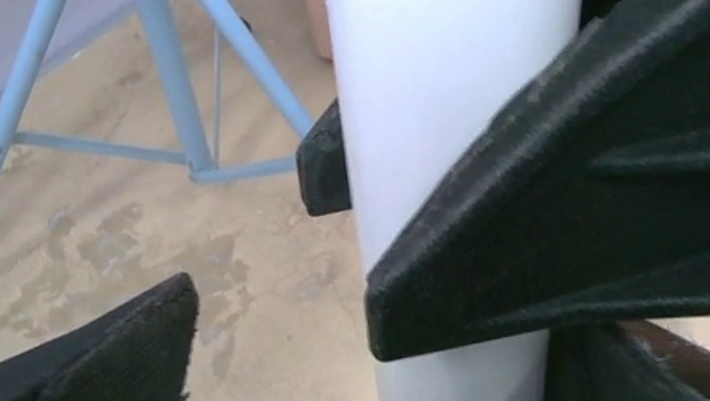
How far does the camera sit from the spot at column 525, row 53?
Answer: 0.08 m
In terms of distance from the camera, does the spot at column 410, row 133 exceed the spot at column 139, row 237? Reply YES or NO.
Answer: NO
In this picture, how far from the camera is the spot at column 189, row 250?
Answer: 0.54 m
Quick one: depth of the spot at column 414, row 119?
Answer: 0.09 m
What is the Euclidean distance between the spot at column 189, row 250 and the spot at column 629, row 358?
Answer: 0.47 m
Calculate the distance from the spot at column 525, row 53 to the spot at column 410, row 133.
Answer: 0.02 m
